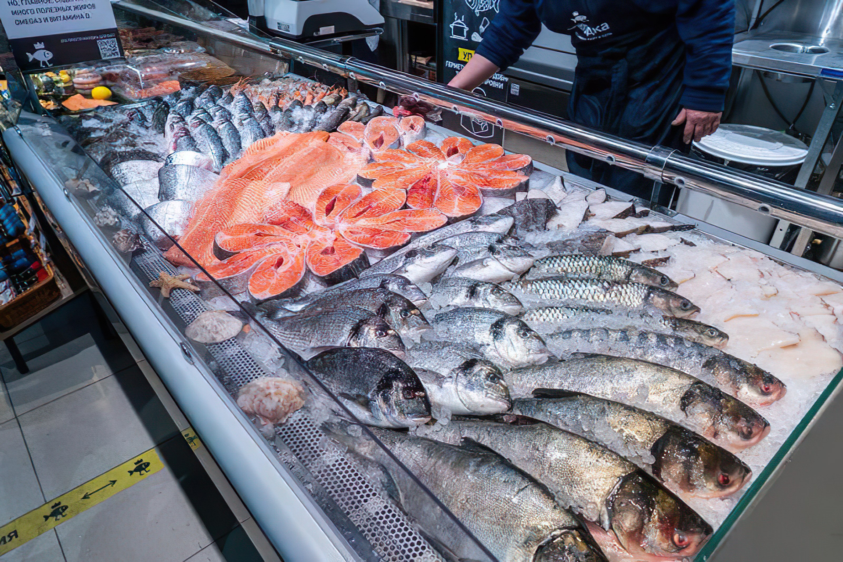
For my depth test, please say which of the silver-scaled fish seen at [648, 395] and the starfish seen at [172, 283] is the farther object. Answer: The starfish
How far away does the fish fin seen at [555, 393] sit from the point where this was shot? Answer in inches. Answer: 42.2 in
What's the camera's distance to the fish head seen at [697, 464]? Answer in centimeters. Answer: 92.1 cm
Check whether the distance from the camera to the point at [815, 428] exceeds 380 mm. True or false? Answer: True
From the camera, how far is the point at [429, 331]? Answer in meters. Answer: 1.265 m
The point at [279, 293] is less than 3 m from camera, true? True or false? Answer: True
